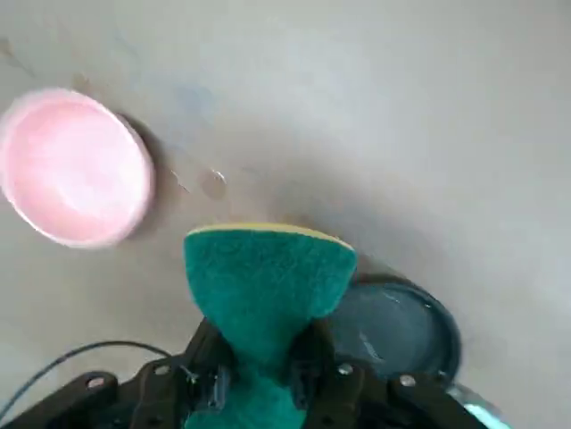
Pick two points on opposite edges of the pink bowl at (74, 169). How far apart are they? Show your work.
Real span: about 13.7 cm
Opposite edges: (77, 92), (77, 247)
Span in pixels = 247 - 92 = 155 px
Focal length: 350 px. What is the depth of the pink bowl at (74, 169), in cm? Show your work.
Distance = focal length * real span / span in pixels = 350 * 13.7 / 155 = 30.9 cm
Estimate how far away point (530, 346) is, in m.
0.358
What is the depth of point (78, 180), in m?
0.342
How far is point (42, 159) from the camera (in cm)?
32.8
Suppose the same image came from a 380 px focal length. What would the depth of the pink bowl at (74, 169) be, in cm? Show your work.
Distance = focal length * real span / span in pixels = 380 * 13.7 / 155 = 33.6 cm
